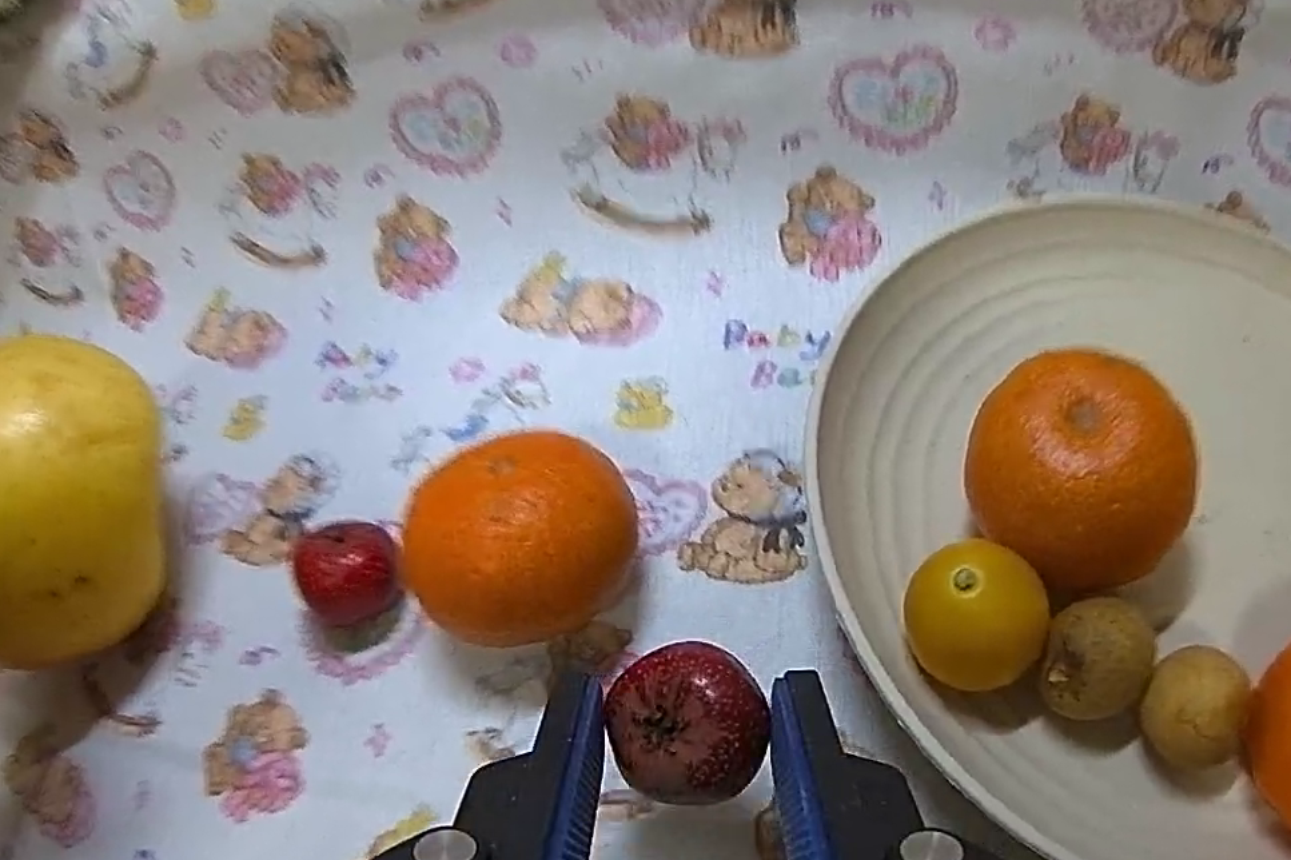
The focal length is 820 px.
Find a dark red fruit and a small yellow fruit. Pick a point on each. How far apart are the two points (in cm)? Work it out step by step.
Dark red fruit: pixel (682, 712), depth: about 11.9 cm
Small yellow fruit: pixel (979, 604), depth: about 13.6 cm
Offset across the image: about 5.3 cm
Depth offset = 13.6 - 11.9 = 1.7 cm
Total distance = sqrt(offset across the image^2 + depth offset^2) = sqrt(5.3^2 + 1.7^2) = 5.6 cm
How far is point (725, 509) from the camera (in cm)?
19.5
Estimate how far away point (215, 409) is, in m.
0.243
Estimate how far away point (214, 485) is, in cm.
22.3
